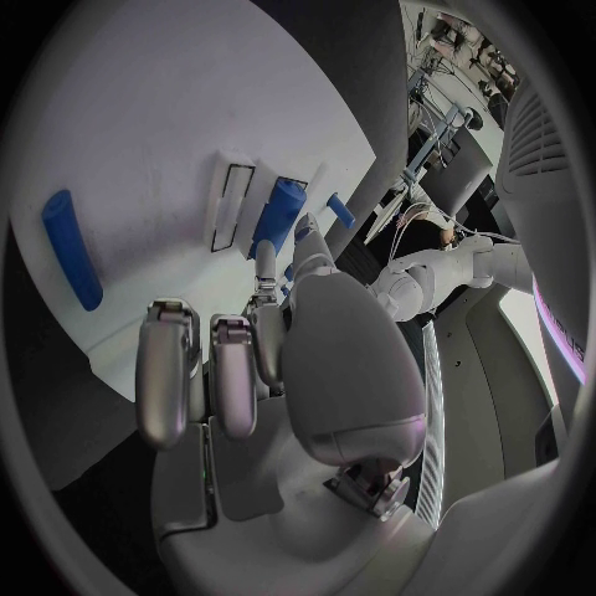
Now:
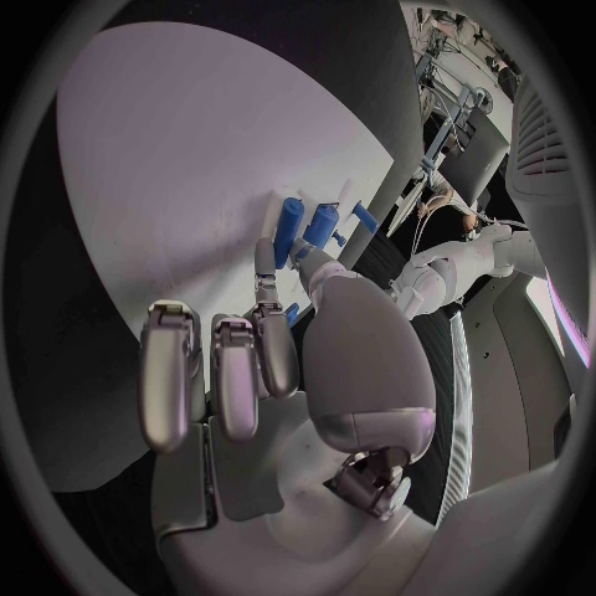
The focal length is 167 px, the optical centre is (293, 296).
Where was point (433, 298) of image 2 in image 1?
[410, 306]
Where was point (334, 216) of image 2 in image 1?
[301, 196]
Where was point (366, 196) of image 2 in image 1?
[344, 190]
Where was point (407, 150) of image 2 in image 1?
[391, 152]
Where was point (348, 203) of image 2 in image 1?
[322, 191]
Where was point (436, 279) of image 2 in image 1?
[413, 287]
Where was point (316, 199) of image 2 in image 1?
[276, 171]
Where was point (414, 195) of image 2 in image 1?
[393, 206]
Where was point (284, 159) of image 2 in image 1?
[237, 114]
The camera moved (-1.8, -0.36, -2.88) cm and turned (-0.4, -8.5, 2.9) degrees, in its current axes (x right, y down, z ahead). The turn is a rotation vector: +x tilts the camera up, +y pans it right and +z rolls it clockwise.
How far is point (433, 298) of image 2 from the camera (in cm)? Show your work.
In image 1: (410, 306)
Lens distortion: too large to triangulate
Depth ≈ 28.0 cm
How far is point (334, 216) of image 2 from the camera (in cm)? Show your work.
In image 1: (301, 196)
Lens distortion: too large to triangulate
Depth ≈ 14.3 cm
